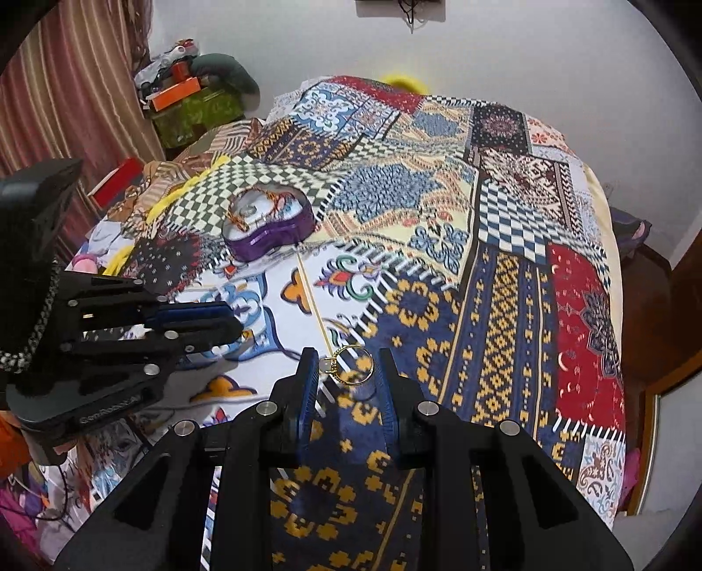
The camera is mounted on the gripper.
**Question:** I want the one farther from the camera, point (x=533, y=257) or point (x=485, y=105).
**Answer:** Point (x=485, y=105)

**Question:** How far away does point (x=250, y=441) sit from the point where this was shot? No need to be exact.
**Answer:** 6 centimetres

**Question:** Is point (x=211, y=416) further back in the scene than point (x=174, y=284)? (yes/no)
**Answer:** No

**Question:** How far is point (x=268, y=271) from me, looking through this camera? No need to be exact.
**Answer:** 22 centimetres

**Question:** What is the Euclidean distance between point (x=533, y=257) and point (x=174, y=284)? No need to be exact.
**Answer:** 39 centimetres

**Question:** distance camera point (x=509, y=198)
No need to be exact.
**Answer:** 31 centimetres

